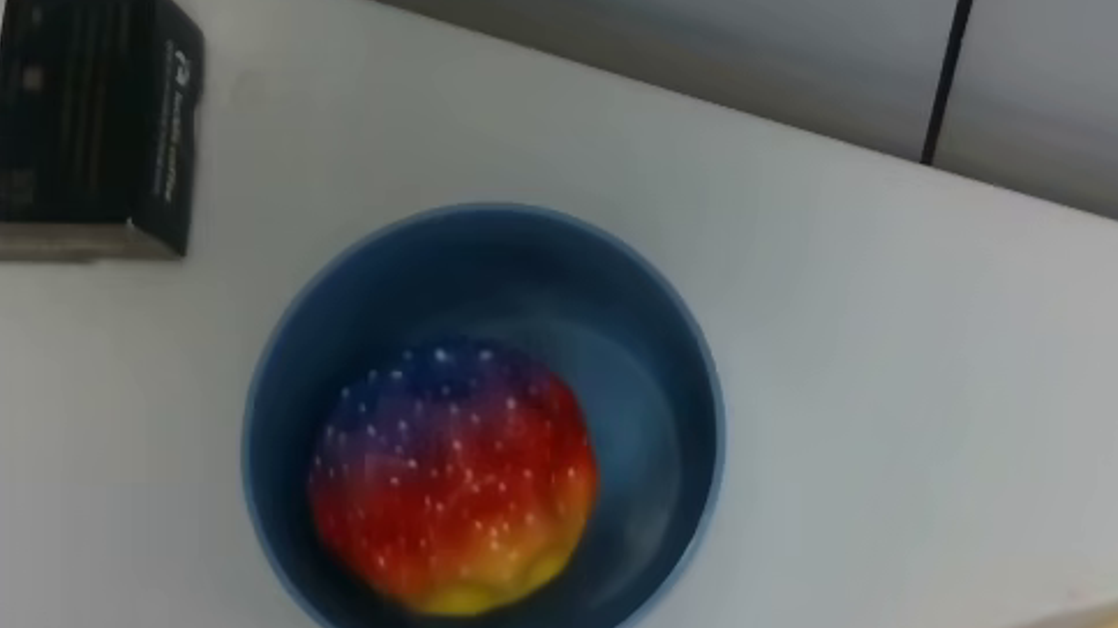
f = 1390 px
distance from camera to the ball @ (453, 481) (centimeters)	33.8
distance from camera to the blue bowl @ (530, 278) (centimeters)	36.4
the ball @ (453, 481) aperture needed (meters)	0.070
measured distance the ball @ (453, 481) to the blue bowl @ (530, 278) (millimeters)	61
